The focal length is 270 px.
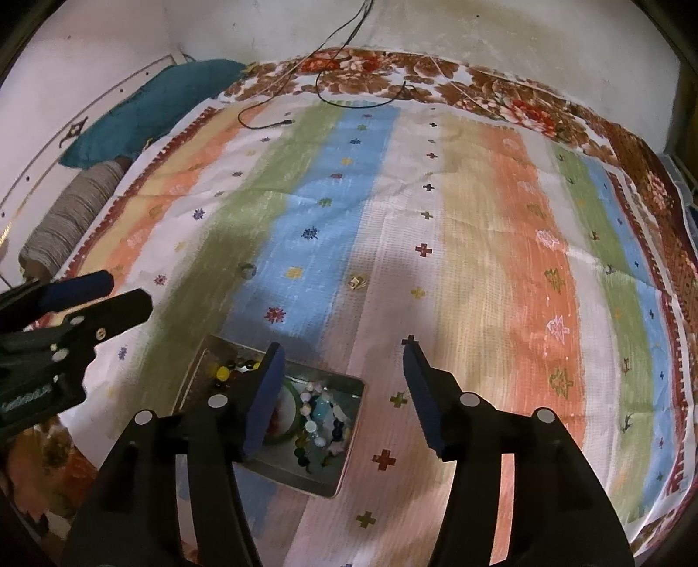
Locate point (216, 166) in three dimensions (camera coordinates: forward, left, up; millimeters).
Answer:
(439, 256, 230)

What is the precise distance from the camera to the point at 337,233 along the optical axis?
32.9cm

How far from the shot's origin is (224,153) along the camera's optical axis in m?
0.461

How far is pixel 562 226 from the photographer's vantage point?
32.8 cm

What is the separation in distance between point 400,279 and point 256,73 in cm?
92.6

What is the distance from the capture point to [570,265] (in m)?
0.287

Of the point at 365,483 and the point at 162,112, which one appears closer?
the point at 365,483

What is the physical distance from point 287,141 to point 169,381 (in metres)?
0.452

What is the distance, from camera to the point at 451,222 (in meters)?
0.326

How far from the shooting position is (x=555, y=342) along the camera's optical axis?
239 mm

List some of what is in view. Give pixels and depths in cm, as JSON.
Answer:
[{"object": "tray", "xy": [349, 436], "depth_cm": 19.4}]

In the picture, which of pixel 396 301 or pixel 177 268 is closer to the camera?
pixel 396 301

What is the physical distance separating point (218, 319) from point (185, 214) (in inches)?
8.27

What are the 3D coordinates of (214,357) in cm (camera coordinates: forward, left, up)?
(21.3, 12.0, -6.5)

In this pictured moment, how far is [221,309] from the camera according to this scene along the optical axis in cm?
28.1

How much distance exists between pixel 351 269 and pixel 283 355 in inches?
7.61

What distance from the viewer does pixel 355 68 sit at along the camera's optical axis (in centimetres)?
65.4
